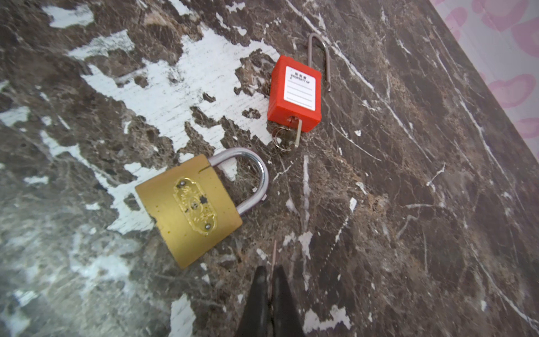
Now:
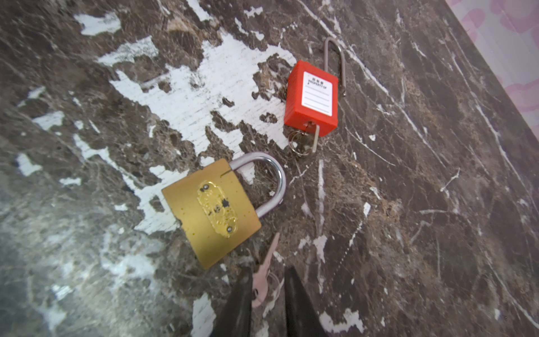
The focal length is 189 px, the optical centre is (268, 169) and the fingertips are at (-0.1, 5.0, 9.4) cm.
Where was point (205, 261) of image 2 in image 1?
[181, 260]
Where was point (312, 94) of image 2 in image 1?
[294, 89]
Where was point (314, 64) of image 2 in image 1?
[298, 60]
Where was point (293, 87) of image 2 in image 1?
[275, 81]
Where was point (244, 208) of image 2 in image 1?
[224, 205]
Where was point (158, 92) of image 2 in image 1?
[134, 87]
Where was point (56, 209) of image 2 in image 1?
[20, 209]
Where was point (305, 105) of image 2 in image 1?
[288, 99]
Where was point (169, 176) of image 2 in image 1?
[145, 173]
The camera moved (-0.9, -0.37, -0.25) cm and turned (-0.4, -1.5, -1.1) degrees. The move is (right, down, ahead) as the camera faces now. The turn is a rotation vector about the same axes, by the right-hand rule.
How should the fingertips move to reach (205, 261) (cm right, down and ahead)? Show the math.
Same point in image 1: (181, 260)
Lens distortion: small
Corrected for the turn = (181, 260) rotated by (0.4, 1.5, 1.1) degrees = (186, 256)
Parallax in x = 186 - 205 = -19 px
Pixels from centre = 186 - 268 = -82 px
Depth = (focal length * move right - pixels from centre * move ahead) / parallax = (189 * (-0.9) - (-82) * (-0.25)) / (-19) = (-170.1 - 20.5) / (-19) = -190.6 / (-19) = 10.0 cm
Right of the camera ≈ -3.3 cm
Down from the camera ≈ 4.6 cm
From the fingertips = (right, down, depth) - fingertips = (-3.3, 4.6, 10.0) - (-0.1, 5.0, 9.4) = (-3.2, -0.4, 0.6) cm
Between the fingers? maybe
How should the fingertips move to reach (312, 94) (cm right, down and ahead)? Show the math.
Same point in image 1: (294, 89)
Lens distortion: small
Corrected for the turn = (294, 89) rotated by (0.4, 1.5, 1.1) degrees = (301, 88)
Parallax in x = 301 - 312 = -11 px
Pixels from centre = 301 - 268 = 33 px
Depth = (focal length * move right - pixels from centre * move ahead) / parallax = (189 * (-0.9) - 33 * (-0.25)) / (-11) = (-170.1 - (-8.25)) / (-11) = -161.85 / (-11) = 14.7 cm
Right of the camera ≈ 3.4 cm
Down from the camera ≈ -5.4 cm
From the fingertips = (right, down, depth) - fingertips = (3.4, -5.4, 14.7) - (-0.1, 5.0, 9.4) = (3.5, -10.4, 5.3) cm
Between the fingers? no
